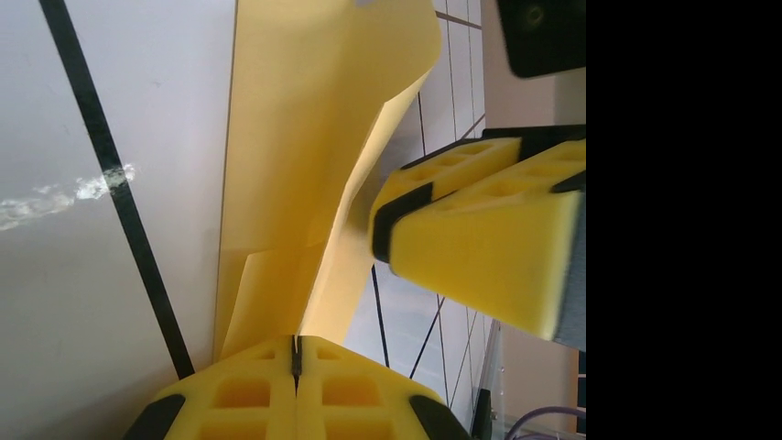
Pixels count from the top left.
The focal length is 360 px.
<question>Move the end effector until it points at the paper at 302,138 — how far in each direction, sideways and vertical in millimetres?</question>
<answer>Right: 2 mm, then up: 47 mm</answer>
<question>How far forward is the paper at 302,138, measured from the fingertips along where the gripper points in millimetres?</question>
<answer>38 mm</answer>
